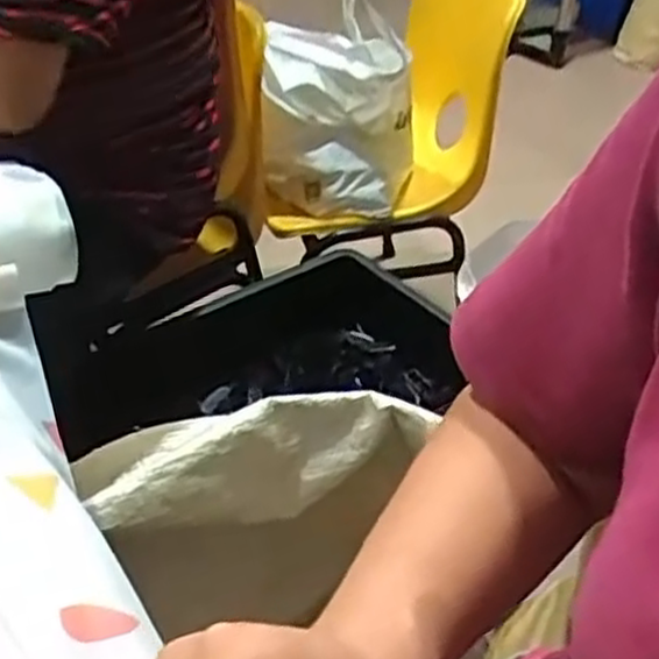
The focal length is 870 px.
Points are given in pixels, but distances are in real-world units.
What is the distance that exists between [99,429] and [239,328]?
22.1cm

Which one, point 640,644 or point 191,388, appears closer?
point 640,644

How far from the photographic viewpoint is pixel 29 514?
0.456m

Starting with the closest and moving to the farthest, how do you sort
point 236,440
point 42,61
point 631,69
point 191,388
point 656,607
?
point 656,607 < point 236,440 < point 42,61 < point 191,388 < point 631,69

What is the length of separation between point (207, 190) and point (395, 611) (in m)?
0.785

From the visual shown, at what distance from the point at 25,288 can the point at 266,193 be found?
1.955ft

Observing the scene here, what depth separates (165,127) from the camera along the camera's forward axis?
908 millimetres

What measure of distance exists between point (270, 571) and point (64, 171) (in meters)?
0.427

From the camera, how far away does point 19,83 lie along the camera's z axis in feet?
2.363

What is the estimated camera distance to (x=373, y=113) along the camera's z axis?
1.171m

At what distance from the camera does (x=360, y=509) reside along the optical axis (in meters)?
0.854

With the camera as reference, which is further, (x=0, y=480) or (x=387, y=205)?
(x=387, y=205)

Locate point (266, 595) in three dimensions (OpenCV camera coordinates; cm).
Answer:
(-6.2, 26.0, 83.6)

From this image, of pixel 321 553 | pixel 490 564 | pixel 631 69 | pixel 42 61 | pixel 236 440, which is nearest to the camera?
pixel 490 564

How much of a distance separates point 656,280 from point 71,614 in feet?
0.990

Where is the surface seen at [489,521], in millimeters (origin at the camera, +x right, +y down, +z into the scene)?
(60, 72, 325)

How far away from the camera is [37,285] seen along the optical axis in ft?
2.019

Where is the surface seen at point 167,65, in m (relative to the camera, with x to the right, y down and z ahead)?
(-0.158, -0.256, 0.865)

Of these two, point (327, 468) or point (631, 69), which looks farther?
point (631, 69)

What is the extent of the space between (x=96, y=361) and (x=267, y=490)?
45.5cm

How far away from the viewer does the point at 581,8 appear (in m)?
2.245

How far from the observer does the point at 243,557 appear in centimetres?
81.2

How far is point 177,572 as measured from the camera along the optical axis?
78.6cm
